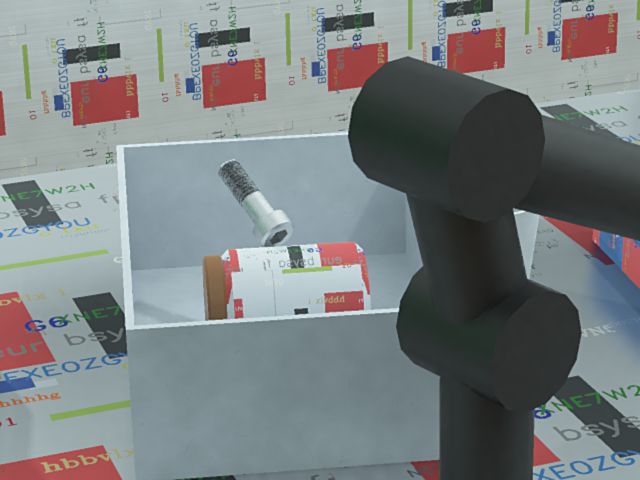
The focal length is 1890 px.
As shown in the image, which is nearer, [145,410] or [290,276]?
[145,410]

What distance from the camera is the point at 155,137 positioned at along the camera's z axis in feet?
7.143

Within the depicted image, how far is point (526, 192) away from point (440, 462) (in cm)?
20.9

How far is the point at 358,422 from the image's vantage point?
1.350m

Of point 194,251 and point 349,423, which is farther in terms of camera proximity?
point 194,251

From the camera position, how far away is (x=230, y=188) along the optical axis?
1.547 metres

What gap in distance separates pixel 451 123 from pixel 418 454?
1.248 feet

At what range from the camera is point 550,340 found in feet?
3.794

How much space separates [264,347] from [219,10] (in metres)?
0.899

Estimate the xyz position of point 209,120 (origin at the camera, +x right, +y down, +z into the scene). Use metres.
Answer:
(-0.128, -0.139, 2.193)

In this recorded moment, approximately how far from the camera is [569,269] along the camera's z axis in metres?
1.682

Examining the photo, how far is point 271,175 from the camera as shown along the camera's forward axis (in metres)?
1.671

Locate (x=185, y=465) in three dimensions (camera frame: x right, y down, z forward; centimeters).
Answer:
(-9.6, 16.1, 134.7)

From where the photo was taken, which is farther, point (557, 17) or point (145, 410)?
point (557, 17)

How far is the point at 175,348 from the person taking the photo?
4.302 ft

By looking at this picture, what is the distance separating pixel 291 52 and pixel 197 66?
0.114 meters

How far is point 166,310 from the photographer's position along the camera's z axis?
1610 mm
